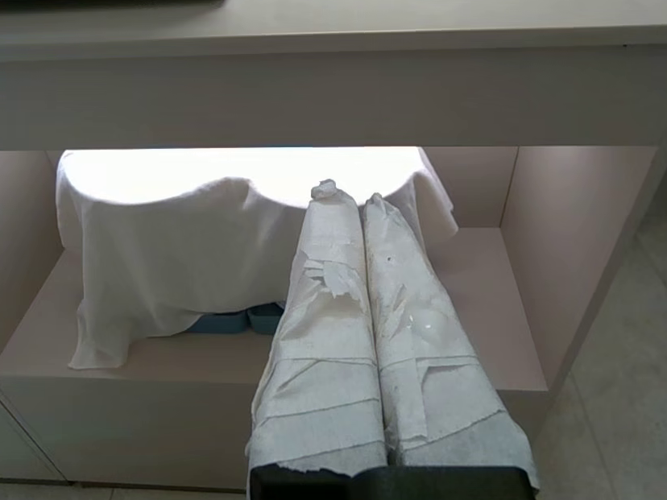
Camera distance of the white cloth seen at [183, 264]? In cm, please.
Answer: about 71.2 centimetres
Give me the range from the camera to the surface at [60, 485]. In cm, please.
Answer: about 103.9 centimetres
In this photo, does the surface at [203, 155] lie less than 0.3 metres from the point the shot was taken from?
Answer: no
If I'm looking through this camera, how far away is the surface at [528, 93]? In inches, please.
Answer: about 17.0 inches
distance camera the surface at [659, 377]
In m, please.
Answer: about 1.233 metres
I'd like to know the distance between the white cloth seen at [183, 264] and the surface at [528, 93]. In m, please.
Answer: about 0.484 metres
